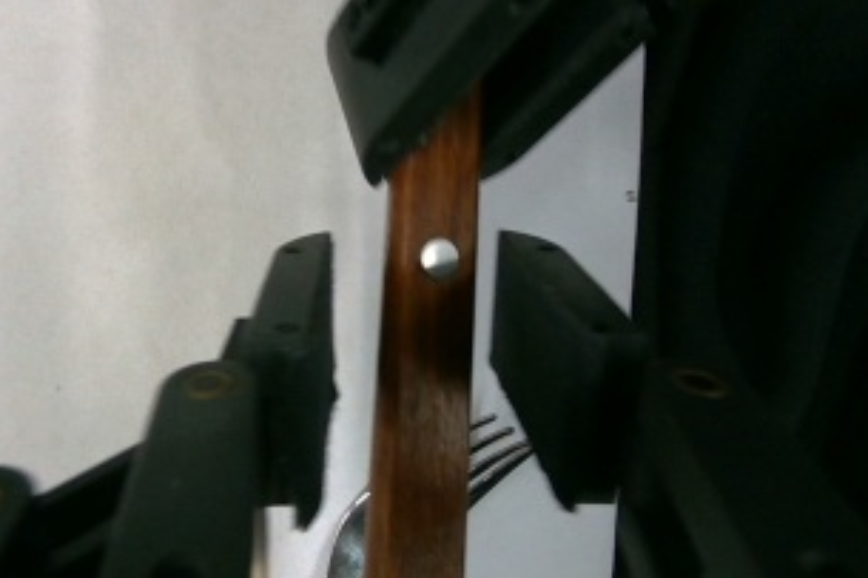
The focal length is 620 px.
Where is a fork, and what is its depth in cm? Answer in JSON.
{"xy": [490, 465], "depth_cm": 15.9}
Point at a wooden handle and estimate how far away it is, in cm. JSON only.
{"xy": [425, 374], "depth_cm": 8.5}
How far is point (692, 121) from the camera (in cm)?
18.4
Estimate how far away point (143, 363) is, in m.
0.150
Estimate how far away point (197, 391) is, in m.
0.068
